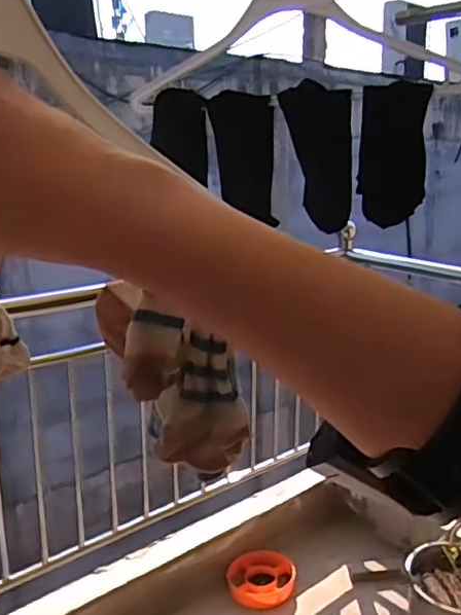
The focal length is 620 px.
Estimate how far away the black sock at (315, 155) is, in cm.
67.0
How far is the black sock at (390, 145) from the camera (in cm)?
64.7
